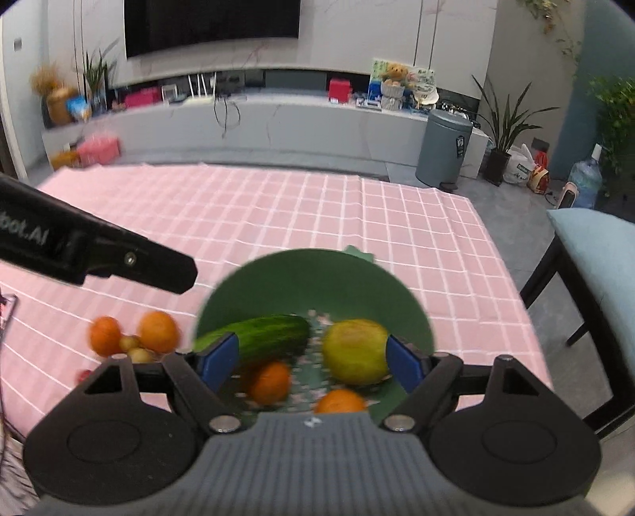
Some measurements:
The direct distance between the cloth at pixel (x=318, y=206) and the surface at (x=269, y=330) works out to 28.9cm.
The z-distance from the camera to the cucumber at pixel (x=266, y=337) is 23.5cm.
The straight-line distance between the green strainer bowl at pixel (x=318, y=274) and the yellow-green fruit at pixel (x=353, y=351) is 9.7cm.
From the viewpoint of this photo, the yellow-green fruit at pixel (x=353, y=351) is 23.2cm away.
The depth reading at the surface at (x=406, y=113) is 143.1cm.
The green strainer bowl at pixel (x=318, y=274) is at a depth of 30.2cm.
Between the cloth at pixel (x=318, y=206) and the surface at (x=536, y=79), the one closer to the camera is the cloth at pixel (x=318, y=206).
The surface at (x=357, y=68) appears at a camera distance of 143.9cm.
